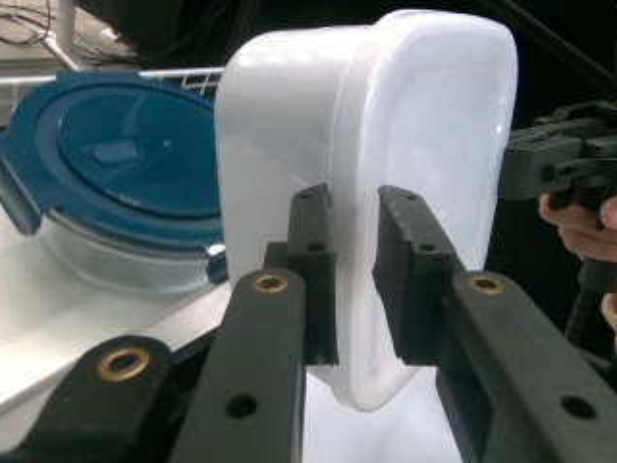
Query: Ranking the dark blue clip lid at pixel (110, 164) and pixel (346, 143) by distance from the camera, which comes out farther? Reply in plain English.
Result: The dark blue clip lid at pixel (110, 164) sits farther back.
